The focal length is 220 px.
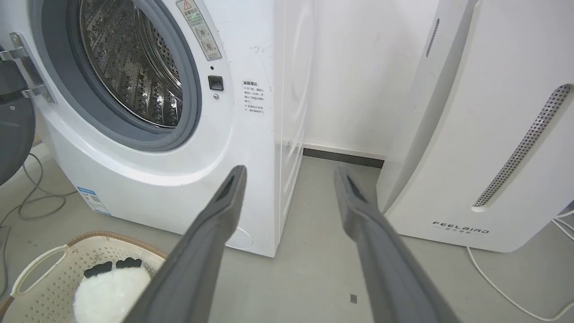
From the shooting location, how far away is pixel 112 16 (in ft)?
1.75

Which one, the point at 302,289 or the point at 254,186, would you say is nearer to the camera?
the point at 254,186

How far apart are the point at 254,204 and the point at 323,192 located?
1.394 feet

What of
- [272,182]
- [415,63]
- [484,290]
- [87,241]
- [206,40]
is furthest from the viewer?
[415,63]

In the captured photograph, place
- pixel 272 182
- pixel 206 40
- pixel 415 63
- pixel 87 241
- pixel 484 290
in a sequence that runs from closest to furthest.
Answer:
pixel 206 40 < pixel 272 182 < pixel 87 241 < pixel 484 290 < pixel 415 63

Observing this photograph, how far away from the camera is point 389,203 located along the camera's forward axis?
665 millimetres

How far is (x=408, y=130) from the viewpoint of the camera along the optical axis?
0.56 metres

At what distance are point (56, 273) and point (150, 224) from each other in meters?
0.23

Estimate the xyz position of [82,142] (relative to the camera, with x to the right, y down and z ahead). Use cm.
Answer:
(-48.7, -4.0, 51.5)

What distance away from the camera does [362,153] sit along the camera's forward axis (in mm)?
928

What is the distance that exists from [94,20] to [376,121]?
87.6 centimetres

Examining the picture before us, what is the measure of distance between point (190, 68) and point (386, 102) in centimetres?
67.9

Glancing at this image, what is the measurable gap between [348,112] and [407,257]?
2.743 feet

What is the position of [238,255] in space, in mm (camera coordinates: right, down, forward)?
(-135, 275, 631)

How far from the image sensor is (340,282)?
578 mm

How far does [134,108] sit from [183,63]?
12.89 inches

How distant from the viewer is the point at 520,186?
0.47 metres

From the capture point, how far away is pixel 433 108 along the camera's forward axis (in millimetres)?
465

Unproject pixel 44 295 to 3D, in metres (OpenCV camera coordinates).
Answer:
(-0.513, 0.290, 0.434)

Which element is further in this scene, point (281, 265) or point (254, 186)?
point (281, 265)

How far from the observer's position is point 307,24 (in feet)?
1.69

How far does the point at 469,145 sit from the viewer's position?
0.45 m
